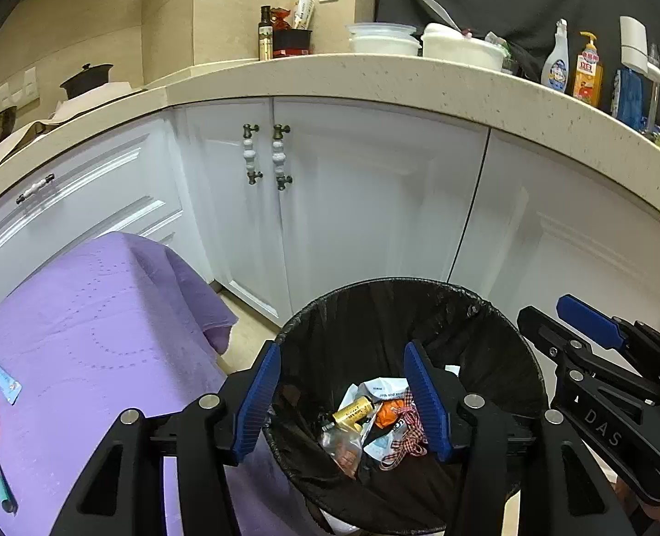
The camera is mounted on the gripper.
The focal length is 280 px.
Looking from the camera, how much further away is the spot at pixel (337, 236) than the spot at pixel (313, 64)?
approximately 18.8 cm
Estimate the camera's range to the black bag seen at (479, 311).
approximately 28.8 cm
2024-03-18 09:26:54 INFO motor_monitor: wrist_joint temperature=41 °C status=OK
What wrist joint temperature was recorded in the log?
The log recorded a wrist joint temperature of 41 °C.
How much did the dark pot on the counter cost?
Can't tell from the photo.
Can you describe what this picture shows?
Black and blue grippers reach over a black-lined bin holding some rubbish, beside a purple cloth and in front of white kitchen cabinets with bottles and containers on the counter.
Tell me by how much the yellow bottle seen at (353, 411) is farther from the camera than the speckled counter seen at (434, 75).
approximately 8.7 cm
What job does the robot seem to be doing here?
It seems to be clearing up by putting rubbish into a bin.
